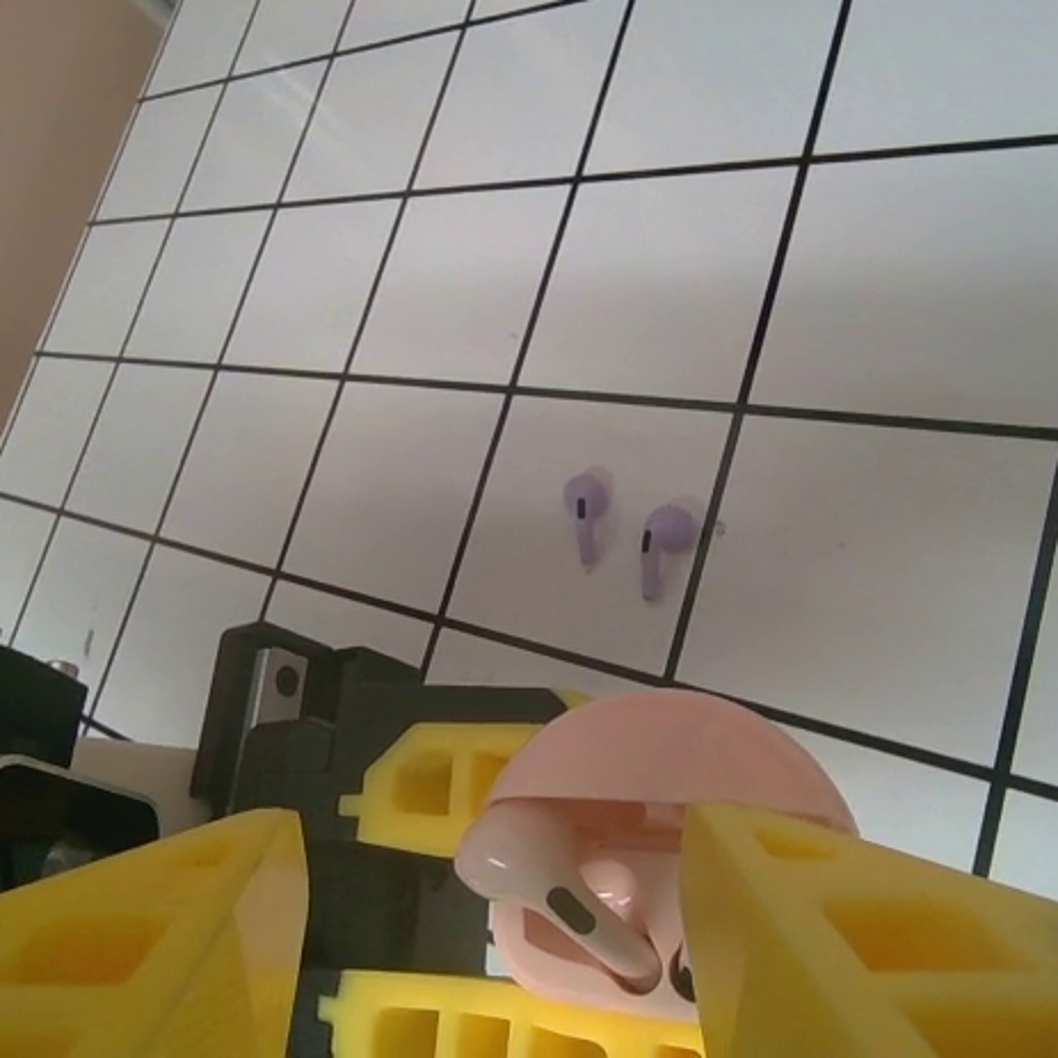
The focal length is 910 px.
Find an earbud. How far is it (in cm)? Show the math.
Pixel: (588, 492)
Endpoints: (587, 469), (587, 565)
Apparent size = 565 - 469 = 96 px
Physical size: about 3.8 cm
Distance from the camera = focal length * physical size / apparent size = 910 * 3.8 / 96 = 36.0 cm
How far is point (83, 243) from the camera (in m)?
0.634
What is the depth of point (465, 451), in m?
0.383
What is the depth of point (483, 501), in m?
0.369
